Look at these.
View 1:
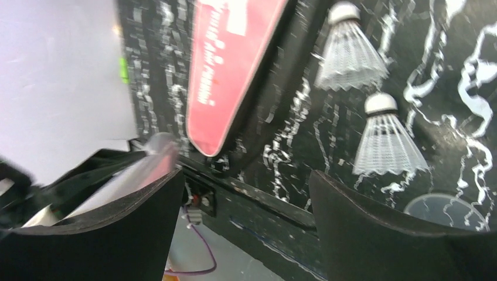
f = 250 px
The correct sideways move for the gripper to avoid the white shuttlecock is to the left.
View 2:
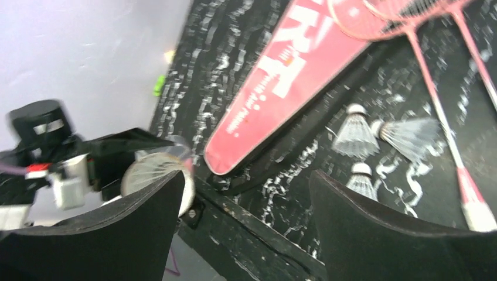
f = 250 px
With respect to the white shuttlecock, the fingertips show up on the left side of the frame.
